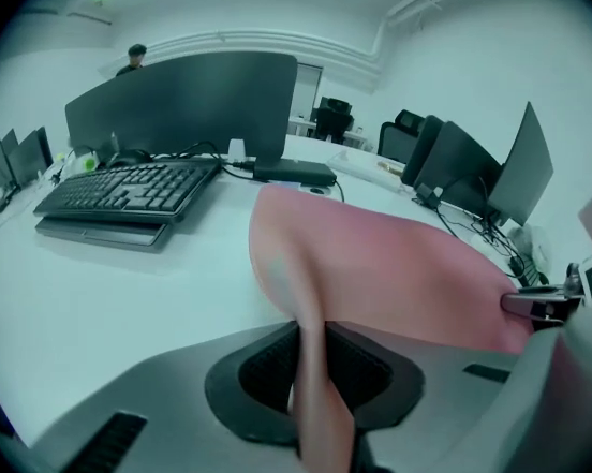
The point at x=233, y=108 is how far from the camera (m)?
0.301 m
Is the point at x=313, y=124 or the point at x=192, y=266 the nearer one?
The point at x=192, y=266
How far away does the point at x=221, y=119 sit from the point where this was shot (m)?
0.316 m
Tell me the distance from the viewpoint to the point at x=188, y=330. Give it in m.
0.111 m
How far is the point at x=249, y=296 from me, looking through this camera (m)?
0.142 m
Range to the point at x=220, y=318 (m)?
0.124 m
